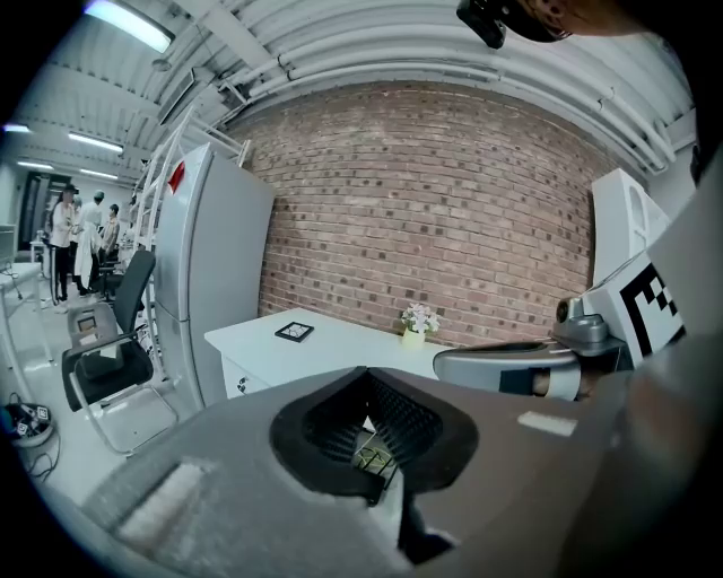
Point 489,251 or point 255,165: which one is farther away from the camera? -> point 255,165
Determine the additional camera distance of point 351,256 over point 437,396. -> about 874 mm
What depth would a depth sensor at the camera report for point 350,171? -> about 900 mm
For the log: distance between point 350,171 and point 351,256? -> about 524 mm
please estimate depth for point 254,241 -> about 921 mm
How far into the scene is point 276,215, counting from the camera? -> about 1055 mm
